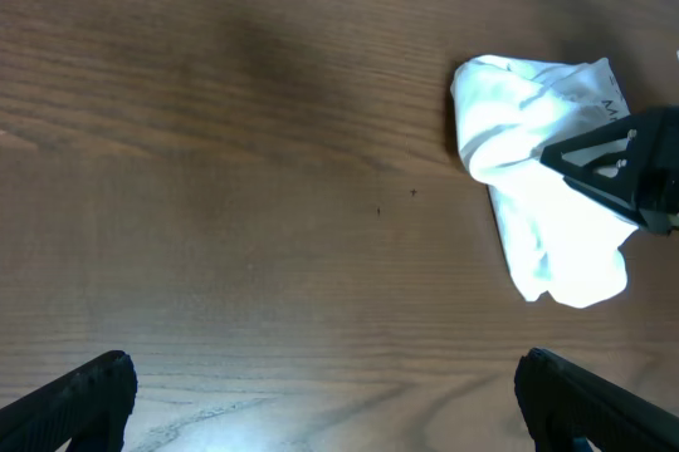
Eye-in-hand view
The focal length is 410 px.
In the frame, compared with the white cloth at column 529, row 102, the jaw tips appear lower.
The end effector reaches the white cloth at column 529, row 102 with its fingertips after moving 17.0 cm right, 1.6 cm up and 28.2 cm forward.
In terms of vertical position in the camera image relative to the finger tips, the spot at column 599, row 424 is further down.
